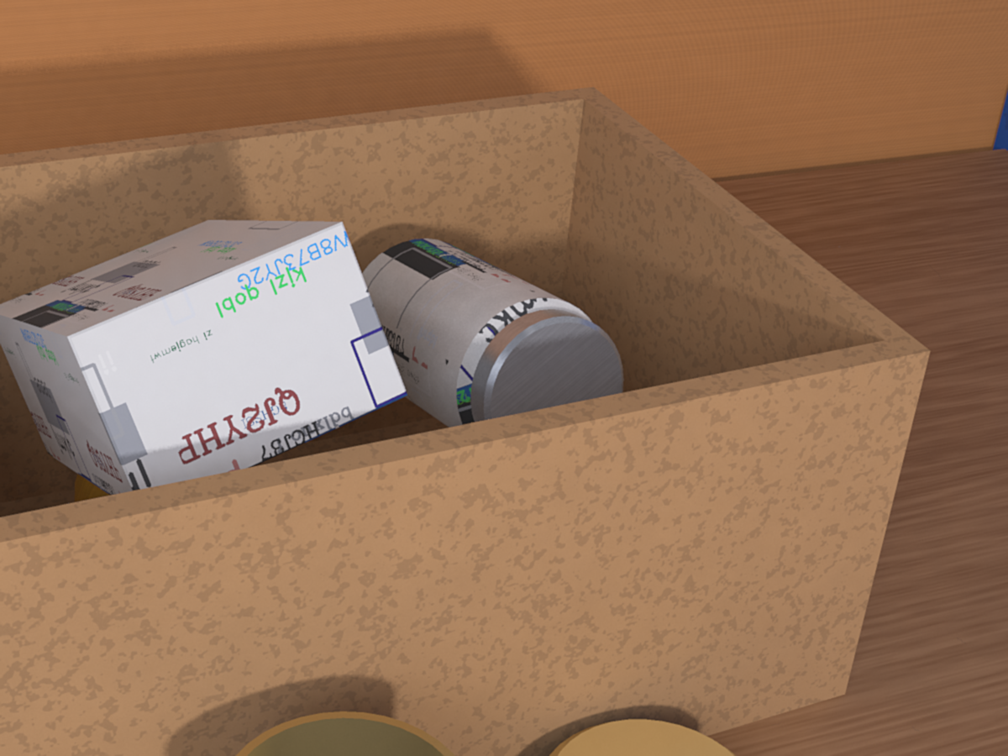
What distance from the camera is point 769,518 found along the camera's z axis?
661mm

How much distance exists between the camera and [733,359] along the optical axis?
754 mm

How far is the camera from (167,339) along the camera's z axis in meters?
0.572

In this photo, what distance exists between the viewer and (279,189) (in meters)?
0.782

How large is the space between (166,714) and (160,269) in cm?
16.6

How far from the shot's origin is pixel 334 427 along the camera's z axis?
1.966 feet

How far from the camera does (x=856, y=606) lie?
0.714 metres

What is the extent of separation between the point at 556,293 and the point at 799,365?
266mm

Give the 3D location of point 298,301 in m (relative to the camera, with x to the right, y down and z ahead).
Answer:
(-0.069, -0.026, 0.590)

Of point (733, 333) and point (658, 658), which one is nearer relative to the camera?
point (658, 658)

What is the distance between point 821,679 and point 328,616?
24.4 cm

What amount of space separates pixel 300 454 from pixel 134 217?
156mm

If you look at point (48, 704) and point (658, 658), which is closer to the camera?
point (48, 704)

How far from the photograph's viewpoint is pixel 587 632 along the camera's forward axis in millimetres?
647

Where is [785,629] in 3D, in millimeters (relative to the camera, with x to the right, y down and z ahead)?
(113, 101, 701)

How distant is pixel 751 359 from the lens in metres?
0.741

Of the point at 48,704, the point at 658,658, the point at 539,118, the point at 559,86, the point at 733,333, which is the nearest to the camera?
the point at 48,704
